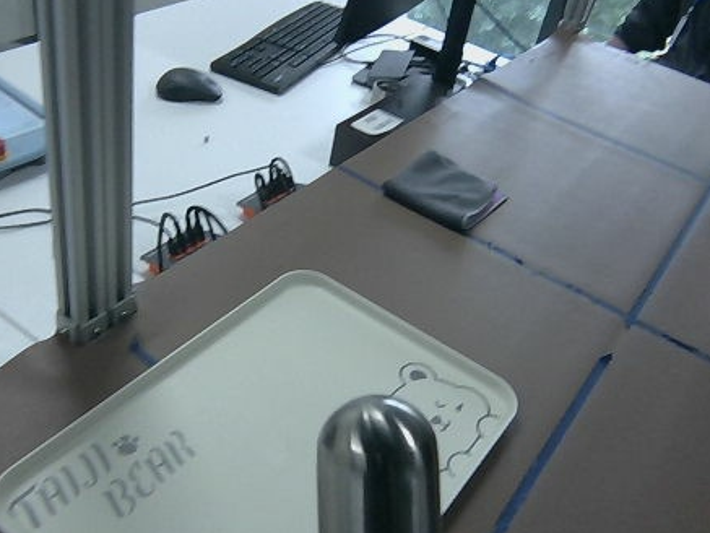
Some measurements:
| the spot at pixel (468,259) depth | 87.0 centimeters |
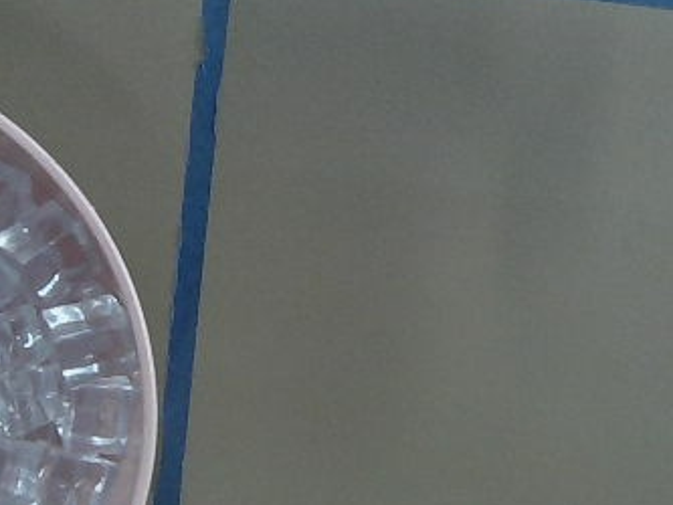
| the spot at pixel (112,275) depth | 28.2 centimeters |
